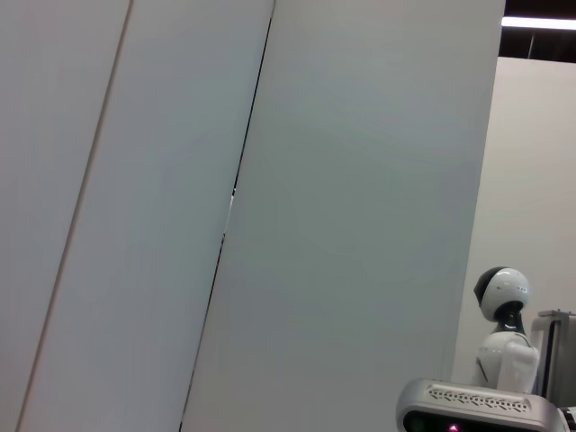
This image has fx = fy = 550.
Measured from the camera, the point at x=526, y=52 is 482 centimeters away.
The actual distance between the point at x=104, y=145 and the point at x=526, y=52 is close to 504 centimeters.
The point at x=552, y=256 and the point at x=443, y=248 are 311 centimeters apart.
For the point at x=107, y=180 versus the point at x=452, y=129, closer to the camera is the point at x=107, y=180.
